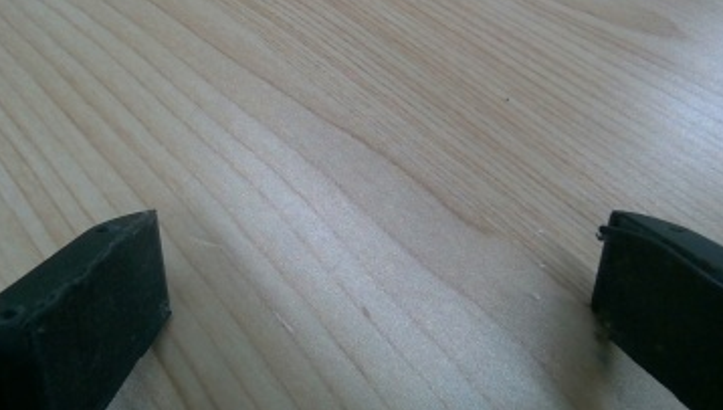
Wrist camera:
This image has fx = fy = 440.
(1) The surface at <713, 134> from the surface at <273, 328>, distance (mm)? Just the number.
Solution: 124
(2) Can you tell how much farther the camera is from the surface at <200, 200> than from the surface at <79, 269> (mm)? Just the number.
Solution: 46
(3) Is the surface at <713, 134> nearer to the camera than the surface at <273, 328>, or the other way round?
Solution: surface at <273, 328>
